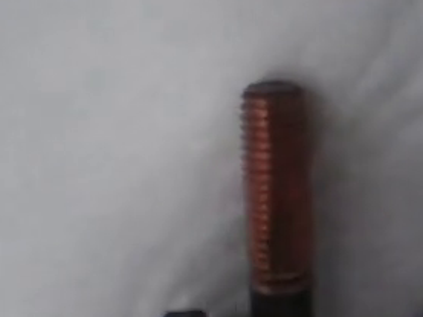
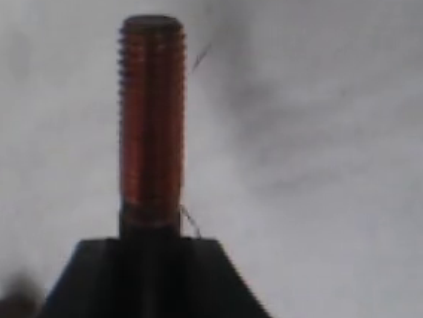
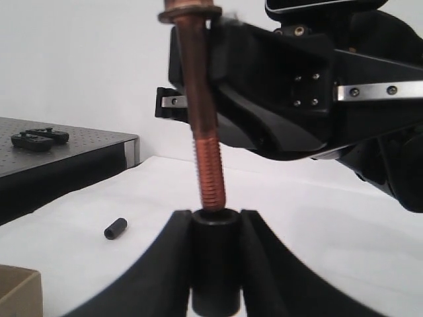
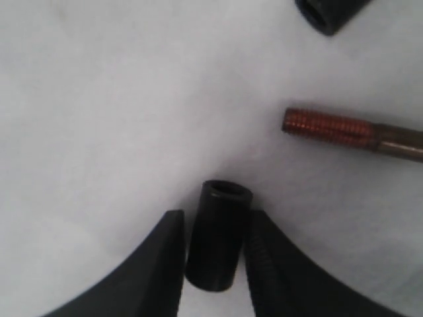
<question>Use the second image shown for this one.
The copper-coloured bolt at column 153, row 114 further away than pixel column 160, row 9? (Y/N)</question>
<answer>N</answer>
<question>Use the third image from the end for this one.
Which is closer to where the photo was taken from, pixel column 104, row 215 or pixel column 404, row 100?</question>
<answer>Pixel column 404, row 100</answer>
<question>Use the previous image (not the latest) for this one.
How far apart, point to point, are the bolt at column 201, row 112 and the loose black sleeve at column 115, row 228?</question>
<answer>15.3 inches</answer>
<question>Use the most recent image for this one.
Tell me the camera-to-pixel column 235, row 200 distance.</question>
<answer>4.1 inches</answer>
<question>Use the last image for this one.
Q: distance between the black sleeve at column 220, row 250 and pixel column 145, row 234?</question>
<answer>1.3 inches</answer>
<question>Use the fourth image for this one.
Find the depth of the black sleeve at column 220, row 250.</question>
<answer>4.2 inches</answer>
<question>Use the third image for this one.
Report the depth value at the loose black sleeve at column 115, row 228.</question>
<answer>17.7 inches</answer>
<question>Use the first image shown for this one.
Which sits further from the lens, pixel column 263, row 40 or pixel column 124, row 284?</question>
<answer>Pixel column 124, row 284</answer>
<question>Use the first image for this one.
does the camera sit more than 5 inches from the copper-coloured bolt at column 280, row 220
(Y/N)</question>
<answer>N</answer>
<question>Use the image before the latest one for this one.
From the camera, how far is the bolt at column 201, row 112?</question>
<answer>4.0 inches</answer>
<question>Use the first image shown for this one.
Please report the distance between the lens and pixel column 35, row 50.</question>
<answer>4.6 inches</answer>
